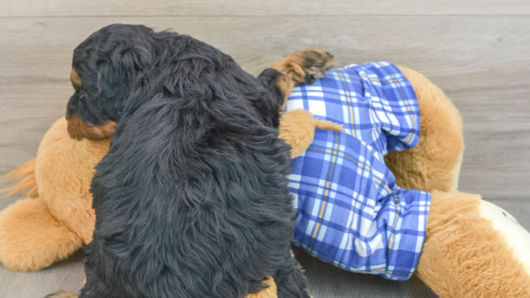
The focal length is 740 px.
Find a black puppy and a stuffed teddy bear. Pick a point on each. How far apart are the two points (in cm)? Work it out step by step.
Black puppy: at (180, 200), depth ≈ 52.5 cm
Stuffed teddy bear: at (338, 203), depth ≈ 61.4 cm
Offset in the image plane ≈ 12.9 cm
Depth offset = 61.4 − 52.5 = 8.9 cm
Total distance = √(offset in the image plane² + depth offset²) = √(12.9² + 8.9²) = 15.7 cm
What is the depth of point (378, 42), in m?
0.740
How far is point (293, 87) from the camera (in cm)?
64.4
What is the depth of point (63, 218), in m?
0.719
